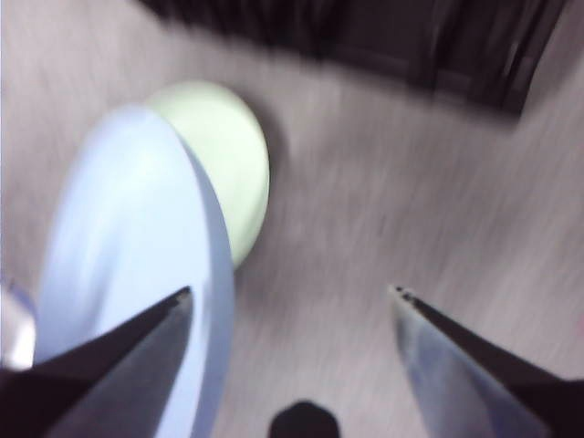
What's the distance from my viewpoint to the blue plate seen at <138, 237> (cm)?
Approximately 23.3 cm
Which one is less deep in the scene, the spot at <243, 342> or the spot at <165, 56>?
The spot at <243, 342>
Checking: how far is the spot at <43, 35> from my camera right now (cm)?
Approximately 57.0 cm
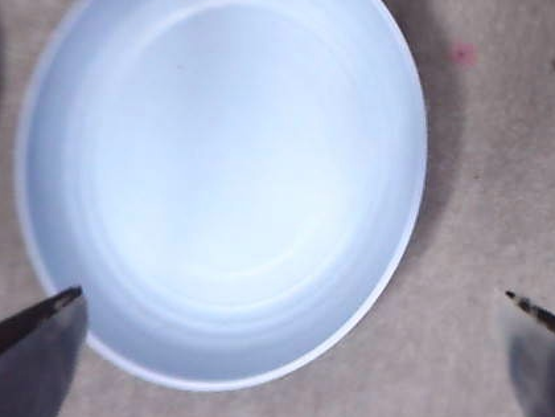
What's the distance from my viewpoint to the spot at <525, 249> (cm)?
Approximately 23.3 cm
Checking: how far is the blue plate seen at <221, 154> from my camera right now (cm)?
Approximately 28.4 cm
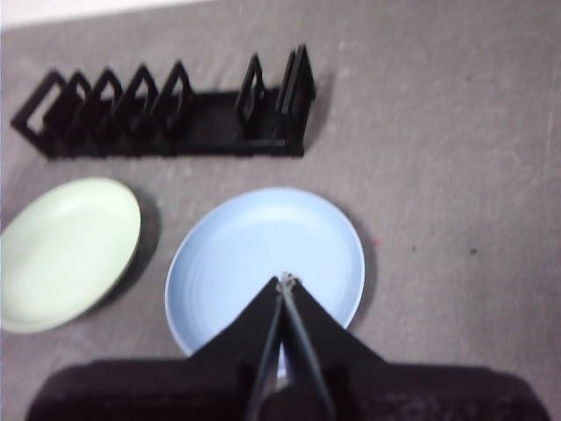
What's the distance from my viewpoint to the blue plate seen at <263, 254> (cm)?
Approximately 42.3 cm
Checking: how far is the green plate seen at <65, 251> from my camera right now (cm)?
Approximately 48.7 cm
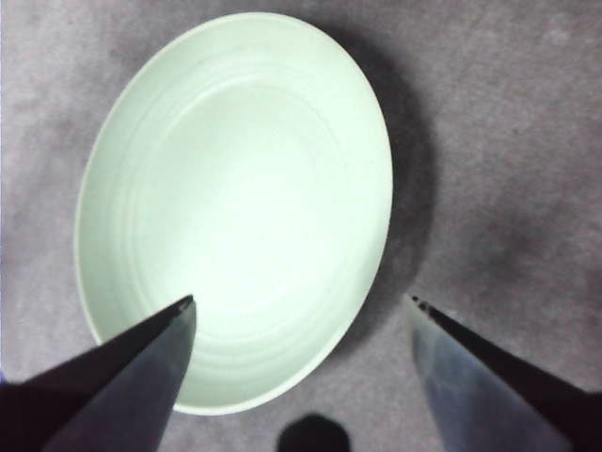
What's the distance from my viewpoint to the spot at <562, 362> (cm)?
Approximately 15.3 cm
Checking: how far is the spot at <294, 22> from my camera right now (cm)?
Approximately 20.4 cm
